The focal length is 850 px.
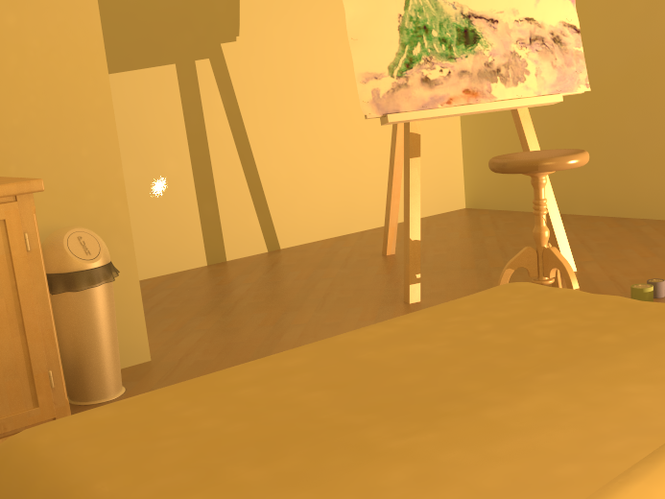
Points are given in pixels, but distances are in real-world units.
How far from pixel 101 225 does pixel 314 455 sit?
1963 millimetres

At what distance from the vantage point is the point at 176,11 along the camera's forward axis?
4.40 m

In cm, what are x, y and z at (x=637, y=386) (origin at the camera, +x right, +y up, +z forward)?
(40, -18, 113)

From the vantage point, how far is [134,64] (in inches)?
169

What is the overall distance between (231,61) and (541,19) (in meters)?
1.73

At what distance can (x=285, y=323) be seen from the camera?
326 cm

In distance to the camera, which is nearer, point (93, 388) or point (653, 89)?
point (93, 388)

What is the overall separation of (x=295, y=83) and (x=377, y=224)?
3.39 ft

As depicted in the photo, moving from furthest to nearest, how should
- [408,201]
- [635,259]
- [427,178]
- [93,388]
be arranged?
[427,178], [635,259], [408,201], [93,388]

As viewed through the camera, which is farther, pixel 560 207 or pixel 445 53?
pixel 560 207

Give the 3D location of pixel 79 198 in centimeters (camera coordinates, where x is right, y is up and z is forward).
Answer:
(-82, 17, 274)

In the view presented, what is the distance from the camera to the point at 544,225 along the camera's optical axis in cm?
316

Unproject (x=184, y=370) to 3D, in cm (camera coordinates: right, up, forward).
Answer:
(-49, -40, 279)

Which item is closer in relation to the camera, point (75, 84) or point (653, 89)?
point (75, 84)

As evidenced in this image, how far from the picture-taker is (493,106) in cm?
348

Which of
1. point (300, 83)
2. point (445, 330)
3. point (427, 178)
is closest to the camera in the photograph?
point (445, 330)

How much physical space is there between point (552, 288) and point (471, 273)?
216 cm

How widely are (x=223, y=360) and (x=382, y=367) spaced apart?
1631 millimetres

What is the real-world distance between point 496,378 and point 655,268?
2.63m

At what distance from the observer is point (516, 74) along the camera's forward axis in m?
3.55

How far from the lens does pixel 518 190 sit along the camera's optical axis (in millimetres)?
5408

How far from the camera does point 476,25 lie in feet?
11.5

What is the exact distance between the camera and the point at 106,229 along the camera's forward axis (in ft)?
9.19
